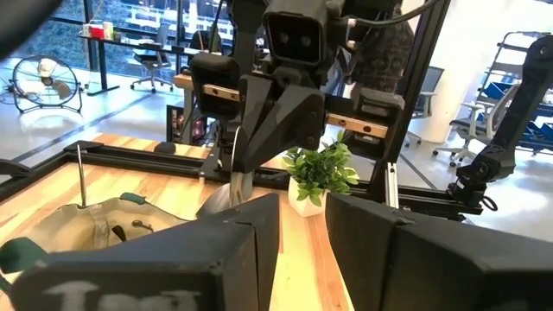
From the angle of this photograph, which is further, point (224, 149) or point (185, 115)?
point (185, 115)

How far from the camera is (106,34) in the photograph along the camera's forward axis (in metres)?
4.025

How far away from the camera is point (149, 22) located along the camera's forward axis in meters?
4.256

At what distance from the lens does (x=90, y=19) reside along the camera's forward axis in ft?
13.696

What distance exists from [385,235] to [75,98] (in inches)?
178.53

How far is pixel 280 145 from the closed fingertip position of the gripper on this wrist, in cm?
10.3

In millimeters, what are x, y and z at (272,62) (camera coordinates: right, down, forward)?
(-5, -81, 235)

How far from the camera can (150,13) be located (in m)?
4.222

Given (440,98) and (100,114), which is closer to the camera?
(100,114)

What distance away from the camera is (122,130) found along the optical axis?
3.144 m

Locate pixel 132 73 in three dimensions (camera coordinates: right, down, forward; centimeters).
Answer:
(-238.9, -138.7, 454.9)

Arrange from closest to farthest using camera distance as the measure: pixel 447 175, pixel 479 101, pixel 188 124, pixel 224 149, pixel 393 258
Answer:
pixel 393 258 < pixel 224 149 < pixel 188 124 < pixel 447 175 < pixel 479 101

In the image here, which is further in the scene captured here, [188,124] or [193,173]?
[188,124]

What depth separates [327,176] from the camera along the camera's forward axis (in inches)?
21.88

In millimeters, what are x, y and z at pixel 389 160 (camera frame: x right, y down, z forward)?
(261, 4, 658)

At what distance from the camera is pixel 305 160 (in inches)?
21.99

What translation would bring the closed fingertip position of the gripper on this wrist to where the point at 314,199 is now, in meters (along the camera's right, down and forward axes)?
(0.057, 0.056, 0.408)

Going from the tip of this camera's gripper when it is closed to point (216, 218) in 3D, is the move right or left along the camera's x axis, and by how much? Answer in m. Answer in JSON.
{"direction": "left", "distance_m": 0.025}

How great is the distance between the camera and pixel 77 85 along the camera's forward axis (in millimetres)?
3551

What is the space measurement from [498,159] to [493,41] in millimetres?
4410

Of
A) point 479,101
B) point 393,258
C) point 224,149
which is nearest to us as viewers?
point 393,258

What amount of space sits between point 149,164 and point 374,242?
67.8 cm

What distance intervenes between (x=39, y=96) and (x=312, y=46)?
4.293 metres

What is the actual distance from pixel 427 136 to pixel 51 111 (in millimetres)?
5049

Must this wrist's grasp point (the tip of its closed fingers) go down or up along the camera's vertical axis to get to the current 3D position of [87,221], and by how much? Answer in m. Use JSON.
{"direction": "down", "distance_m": 0.046}

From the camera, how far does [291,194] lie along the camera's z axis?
596mm

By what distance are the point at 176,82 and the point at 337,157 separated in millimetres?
1637
